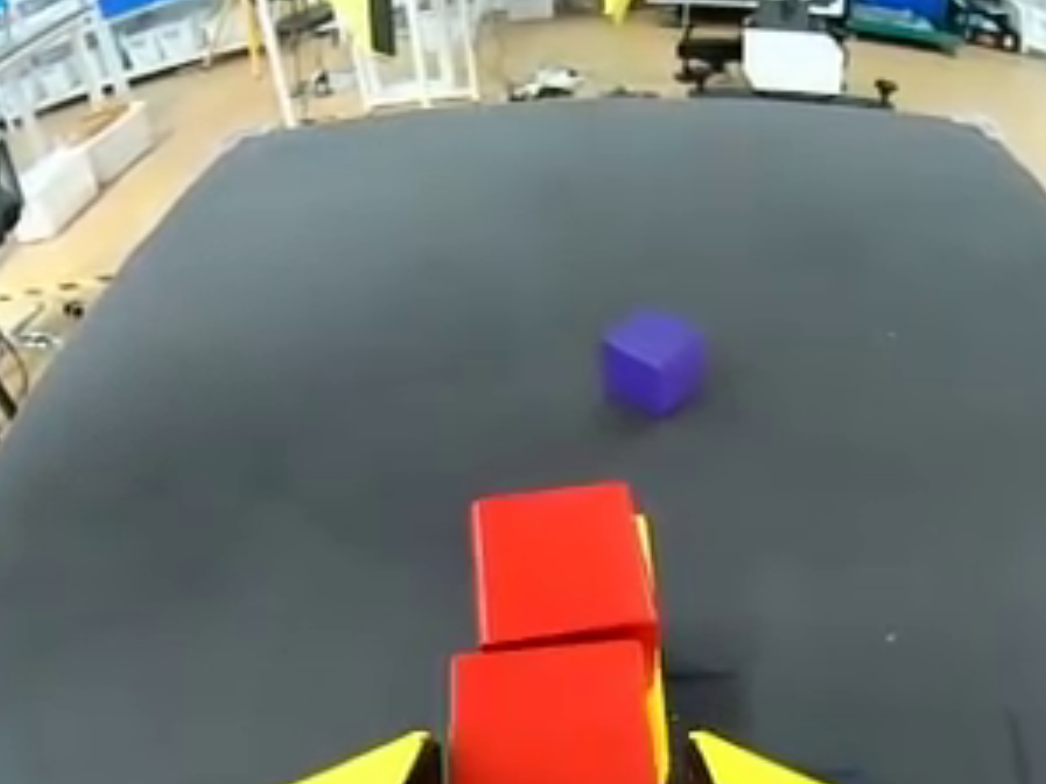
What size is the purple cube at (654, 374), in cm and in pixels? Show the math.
Real size ≈ 4.4 cm
Endpoints: (654, 313), (654, 414)
Size in pixels = 414 - 313 = 101 px
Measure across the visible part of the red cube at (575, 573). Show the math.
Real size ≈ 2.9 cm
Endpoints: (478, 579), (650, 569)
Size in pixels = √((650 - 478)² + (579 - 569)²) = 172 px
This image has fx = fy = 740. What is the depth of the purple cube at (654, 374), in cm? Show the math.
Distance = focal length · real size / size in pixels = 740 · 4.4 / 101 = 32.2 cm
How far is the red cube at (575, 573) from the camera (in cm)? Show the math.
Distance = focal length · real size / size in pixels = 740 · 2.9 / 172 = 12.5 cm
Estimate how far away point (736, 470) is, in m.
0.292
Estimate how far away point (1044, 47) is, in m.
3.163
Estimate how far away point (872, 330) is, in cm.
34.6
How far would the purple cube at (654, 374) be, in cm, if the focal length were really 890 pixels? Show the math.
Distance = focal length · real size / size in pixels = 890 · 4.4 / 101 = 38.8 cm
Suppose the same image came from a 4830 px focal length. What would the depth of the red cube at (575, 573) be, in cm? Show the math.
Distance = focal length · real size / size in pixels = 4830 · 2.9 / 172 = 81.4 cm
